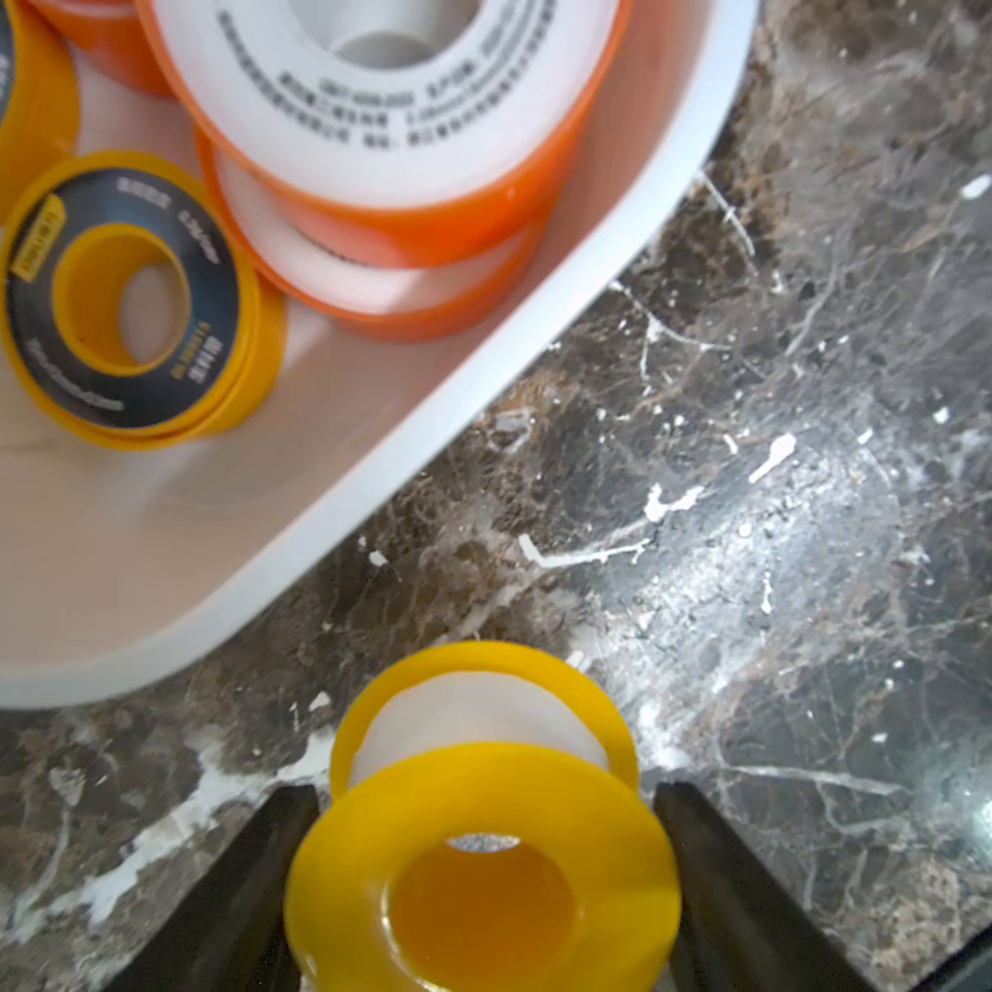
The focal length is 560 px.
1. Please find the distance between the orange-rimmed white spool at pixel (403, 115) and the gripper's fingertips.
roughly 4.1 in
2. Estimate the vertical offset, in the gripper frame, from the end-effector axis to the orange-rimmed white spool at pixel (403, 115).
3.8 in up
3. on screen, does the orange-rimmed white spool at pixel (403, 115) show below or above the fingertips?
above
